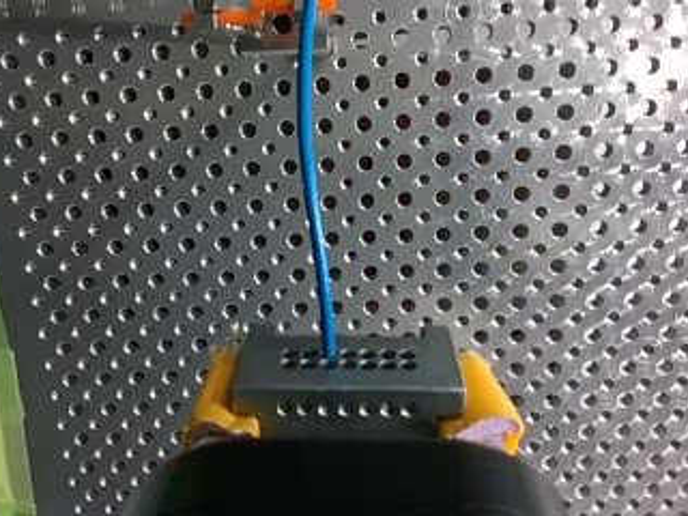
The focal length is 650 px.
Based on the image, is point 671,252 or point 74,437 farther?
point 74,437

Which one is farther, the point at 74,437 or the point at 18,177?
the point at 74,437

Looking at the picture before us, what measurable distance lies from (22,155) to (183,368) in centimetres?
14.5

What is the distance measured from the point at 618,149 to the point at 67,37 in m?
0.28

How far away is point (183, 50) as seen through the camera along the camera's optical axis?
32.9 cm

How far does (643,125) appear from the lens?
0.33 metres

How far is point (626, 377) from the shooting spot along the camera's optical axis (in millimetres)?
362

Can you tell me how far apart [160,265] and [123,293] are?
1.10 inches

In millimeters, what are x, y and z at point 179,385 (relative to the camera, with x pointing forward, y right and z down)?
(380, -97, 76)

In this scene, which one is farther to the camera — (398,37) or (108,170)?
(108,170)

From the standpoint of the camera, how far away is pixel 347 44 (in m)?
0.32

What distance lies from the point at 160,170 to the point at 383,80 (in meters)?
0.13

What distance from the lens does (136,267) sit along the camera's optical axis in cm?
36.3

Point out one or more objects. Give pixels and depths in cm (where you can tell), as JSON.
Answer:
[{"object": "blue cable", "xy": [308, 194]}, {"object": "perforated desk", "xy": [579, 216], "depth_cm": 34.0}, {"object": "orange-and-metal fitting", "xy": [259, 24]}, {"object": "dark connector", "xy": [349, 377]}]

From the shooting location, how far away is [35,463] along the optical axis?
1.314ft

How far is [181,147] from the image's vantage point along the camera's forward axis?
34.2cm

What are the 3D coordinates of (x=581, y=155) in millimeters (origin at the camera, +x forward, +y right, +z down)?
(332, 120, -52)

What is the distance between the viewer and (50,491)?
15.96 inches
